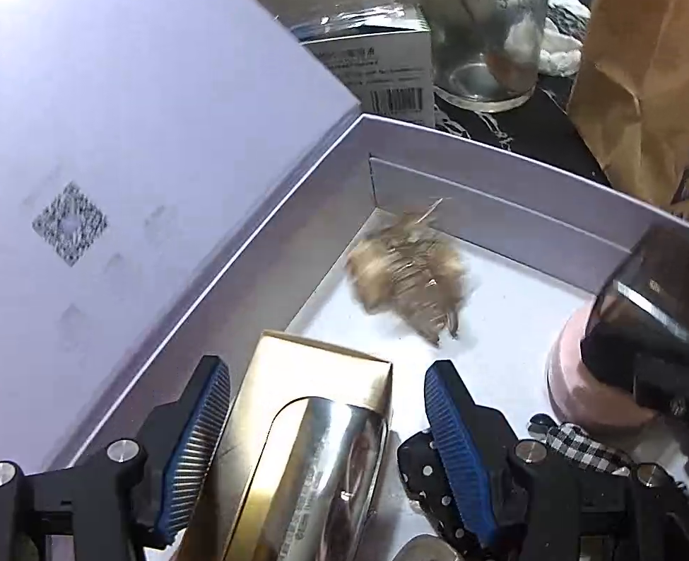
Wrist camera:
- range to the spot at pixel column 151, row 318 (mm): 120
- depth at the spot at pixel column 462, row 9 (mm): 213
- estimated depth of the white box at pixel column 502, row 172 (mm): 150
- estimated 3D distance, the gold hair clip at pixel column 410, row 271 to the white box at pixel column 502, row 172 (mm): 51
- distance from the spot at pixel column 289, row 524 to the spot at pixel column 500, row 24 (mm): 259
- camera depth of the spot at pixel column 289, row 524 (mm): 90
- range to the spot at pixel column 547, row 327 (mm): 162
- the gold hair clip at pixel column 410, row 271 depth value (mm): 160
